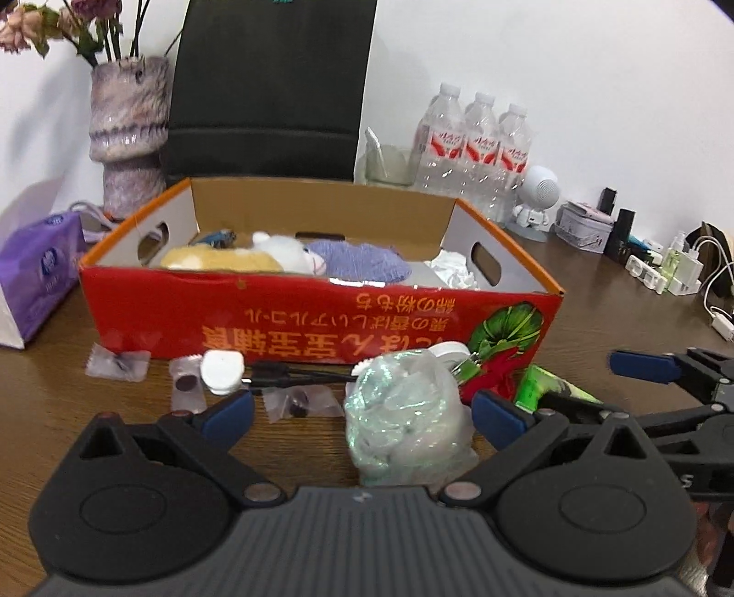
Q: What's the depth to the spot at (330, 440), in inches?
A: That's 7.2 in.
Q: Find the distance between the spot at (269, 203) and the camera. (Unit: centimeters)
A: I'd estimate 38.2 cm.
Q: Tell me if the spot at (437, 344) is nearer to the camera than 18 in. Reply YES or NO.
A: YES
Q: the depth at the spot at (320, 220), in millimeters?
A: 402 mm.
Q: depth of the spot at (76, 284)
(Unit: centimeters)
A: It's roughly 25.9 cm from the lens.
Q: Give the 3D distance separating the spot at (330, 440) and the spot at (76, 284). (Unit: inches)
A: I get 11.9 in.
